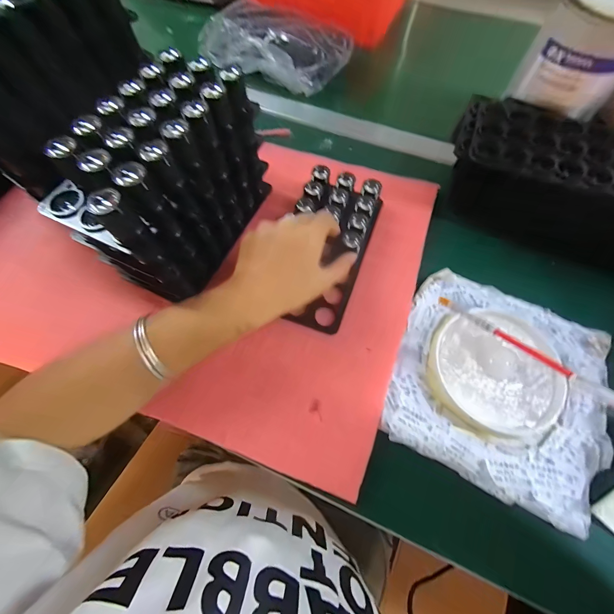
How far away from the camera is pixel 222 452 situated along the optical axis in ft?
1.71

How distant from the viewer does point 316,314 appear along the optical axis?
0.985 ft

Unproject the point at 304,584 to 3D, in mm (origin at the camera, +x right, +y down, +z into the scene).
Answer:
(-2, 210, 212)

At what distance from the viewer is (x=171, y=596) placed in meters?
0.18

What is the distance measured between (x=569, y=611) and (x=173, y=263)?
1.541 ft

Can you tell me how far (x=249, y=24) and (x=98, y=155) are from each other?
0.42 meters

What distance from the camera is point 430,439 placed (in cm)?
26.0

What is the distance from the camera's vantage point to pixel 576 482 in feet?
0.79

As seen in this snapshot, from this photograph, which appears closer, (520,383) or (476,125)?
(520,383)

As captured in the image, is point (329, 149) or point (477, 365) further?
point (329, 149)

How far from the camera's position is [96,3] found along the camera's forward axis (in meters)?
0.26

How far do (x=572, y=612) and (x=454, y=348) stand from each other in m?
0.24

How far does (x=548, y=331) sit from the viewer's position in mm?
301

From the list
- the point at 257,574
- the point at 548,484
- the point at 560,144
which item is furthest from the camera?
the point at 560,144

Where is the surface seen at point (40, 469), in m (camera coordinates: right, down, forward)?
(-0.184, 0.112, 0.193)

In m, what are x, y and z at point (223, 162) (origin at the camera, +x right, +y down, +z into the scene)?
(-0.082, -0.141, 0.273)

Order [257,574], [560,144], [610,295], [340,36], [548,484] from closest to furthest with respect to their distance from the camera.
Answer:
[257,574]
[548,484]
[560,144]
[610,295]
[340,36]

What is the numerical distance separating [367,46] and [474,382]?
23.36 inches

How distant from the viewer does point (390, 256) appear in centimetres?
33.0

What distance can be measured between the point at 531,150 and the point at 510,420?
0.28 metres

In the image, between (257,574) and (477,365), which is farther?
(477,365)

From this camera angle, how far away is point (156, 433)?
0.67m
